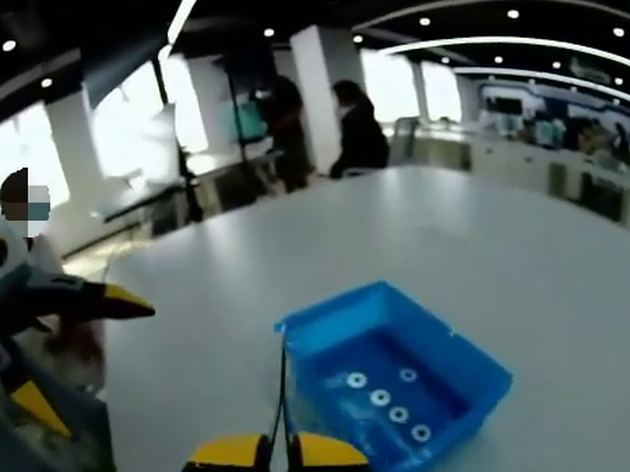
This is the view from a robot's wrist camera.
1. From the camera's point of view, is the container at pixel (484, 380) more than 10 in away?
no
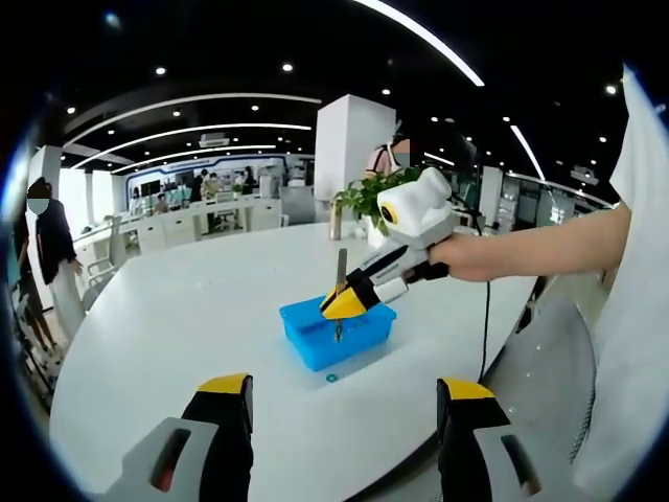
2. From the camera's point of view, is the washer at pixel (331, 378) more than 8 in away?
yes
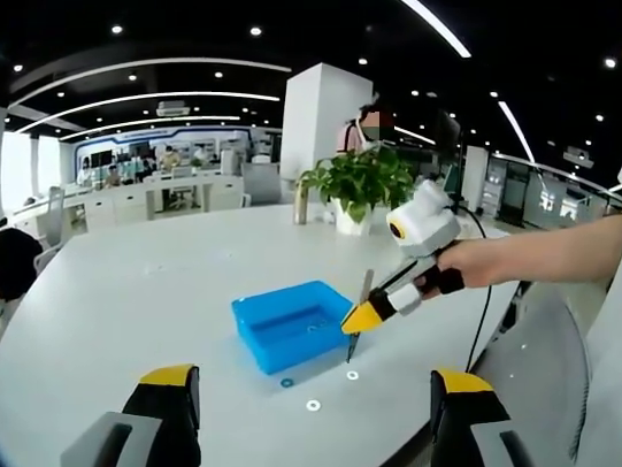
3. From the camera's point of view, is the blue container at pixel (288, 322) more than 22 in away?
no
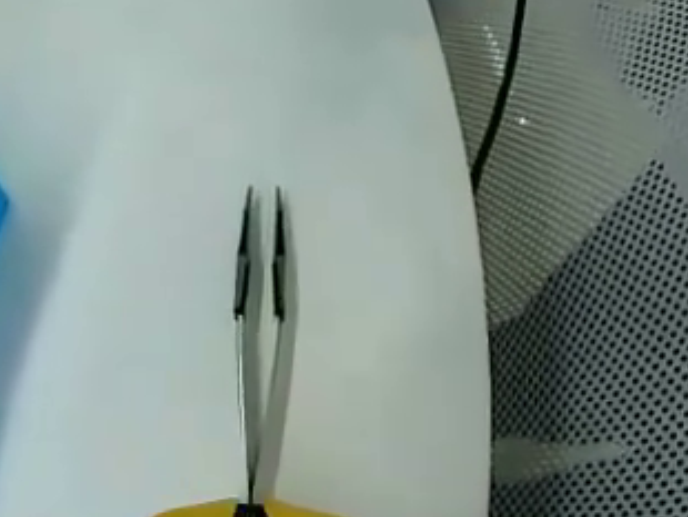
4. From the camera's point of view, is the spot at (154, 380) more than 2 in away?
yes
